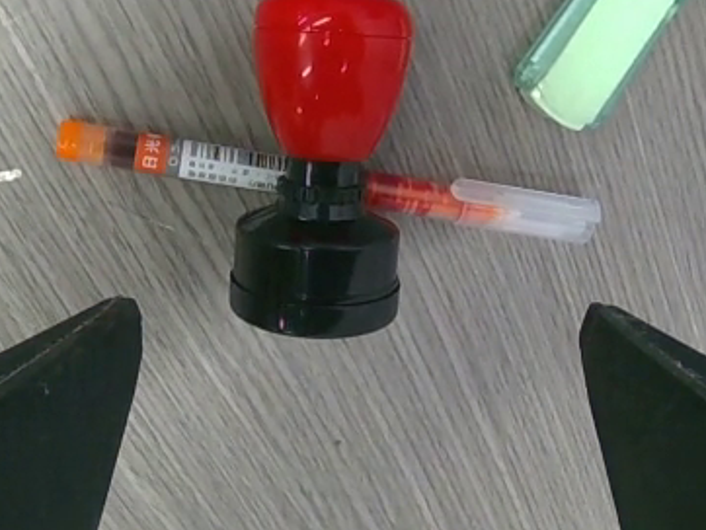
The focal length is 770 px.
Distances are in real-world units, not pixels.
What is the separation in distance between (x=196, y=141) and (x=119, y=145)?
1.9cm

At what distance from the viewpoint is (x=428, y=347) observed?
0.227 metres

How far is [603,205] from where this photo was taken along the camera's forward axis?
8.72 inches

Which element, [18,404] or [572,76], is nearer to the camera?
[18,404]

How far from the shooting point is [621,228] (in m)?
0.225

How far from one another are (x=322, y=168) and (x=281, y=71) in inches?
0.92

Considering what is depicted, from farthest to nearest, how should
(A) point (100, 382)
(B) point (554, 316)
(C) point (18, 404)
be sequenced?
(B) point (554, 316)
(A) point (100, 382)
(C) point (18, 404)

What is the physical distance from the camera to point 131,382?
0.147m

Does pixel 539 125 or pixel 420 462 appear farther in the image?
pixel 420 462

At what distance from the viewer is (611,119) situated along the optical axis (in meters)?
0.212

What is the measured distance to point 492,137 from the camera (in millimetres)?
206

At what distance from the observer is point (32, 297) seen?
0.196 meters

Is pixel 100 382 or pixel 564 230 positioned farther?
pixel 564 230

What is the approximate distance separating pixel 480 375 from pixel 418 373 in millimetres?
20

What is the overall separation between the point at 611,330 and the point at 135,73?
0.123 meters

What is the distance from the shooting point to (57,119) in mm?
182

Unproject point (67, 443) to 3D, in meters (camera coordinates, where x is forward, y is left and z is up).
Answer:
(0.117, 0.043, -0.027)

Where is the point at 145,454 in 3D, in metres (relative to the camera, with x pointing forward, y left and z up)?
(0.220, 0.059, -0.054)

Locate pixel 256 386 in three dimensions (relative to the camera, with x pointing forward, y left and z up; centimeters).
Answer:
(22.0, 2.7, -3.4)

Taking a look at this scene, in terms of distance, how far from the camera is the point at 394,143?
201 mm

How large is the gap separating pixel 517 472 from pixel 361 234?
4.74 inches

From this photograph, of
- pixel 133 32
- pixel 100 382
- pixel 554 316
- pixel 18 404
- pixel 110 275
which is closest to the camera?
pixel 18 404

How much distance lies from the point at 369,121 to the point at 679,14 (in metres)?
0.100
